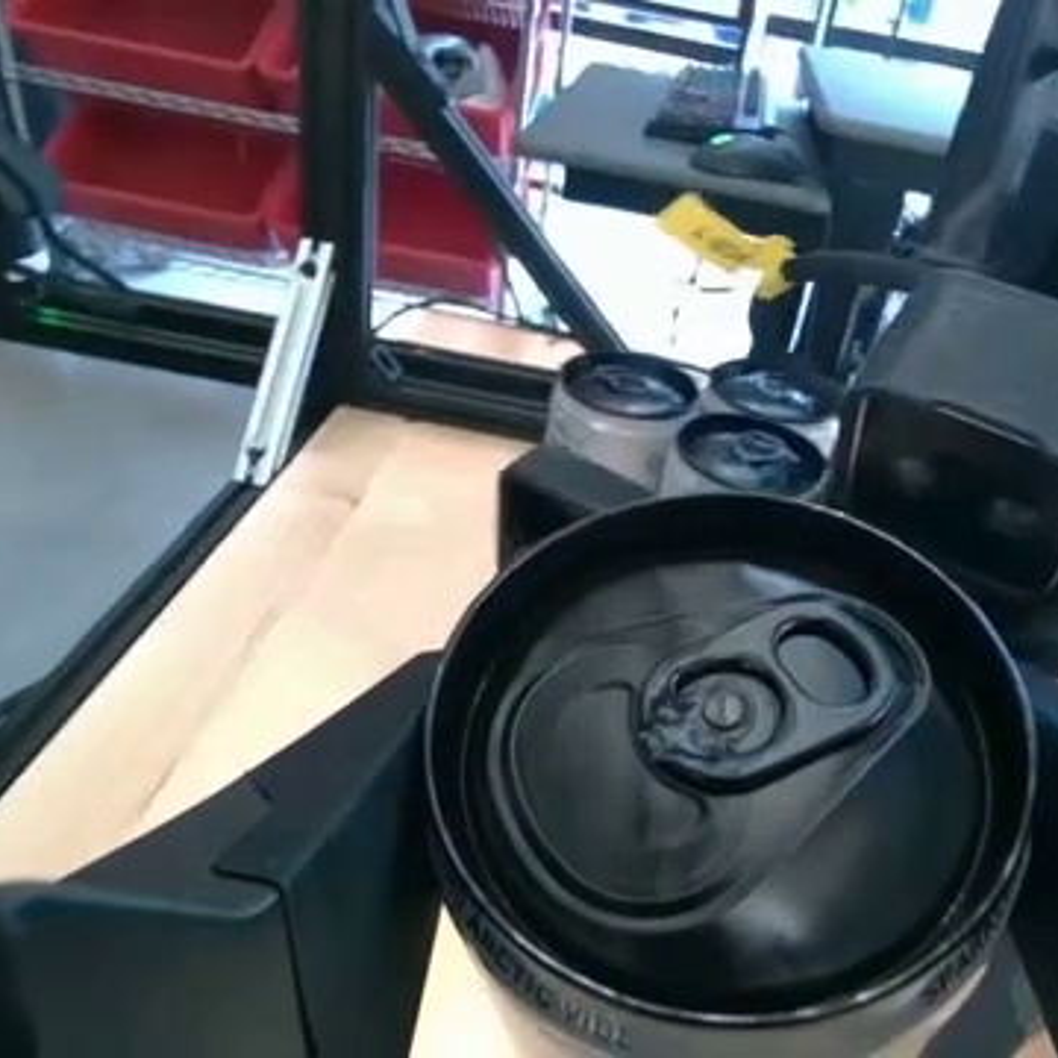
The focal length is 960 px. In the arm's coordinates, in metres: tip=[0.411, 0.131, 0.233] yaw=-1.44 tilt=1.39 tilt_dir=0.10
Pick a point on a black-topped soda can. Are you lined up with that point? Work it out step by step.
Black-topped soda can: pixel (730, 718)
Where the gripper would land if lowered straight down: (719, 690)
Gap right in the image ≈ -0.004 m
Gap up in the image ≈ -0.021 m
Image right, in the arm's axes = (cos(yaw), sin(yaw)) = (cos(-1.44), sin(-1.44)) = (0.130, -0.991)
Image up, in the arm's axes = (-sin(yaw), cos(yaw)) = (0.991, 0.130)
Move = gap right × image right + gap up × image up = -0.004 × (0.130, -0.991) + (-0.021) × (0.991, 0.130) = (-0.021, 0.001) m
New position = tip + move = (0.411, 0.131) + (-0.021, 0.001) = (0.390, 0.132) m
Length of the move = √((-0.021)² + 0.001²) = 0.021 m
Lined up (within 0.02 m)? 0.021 ≥ 0.02, so no
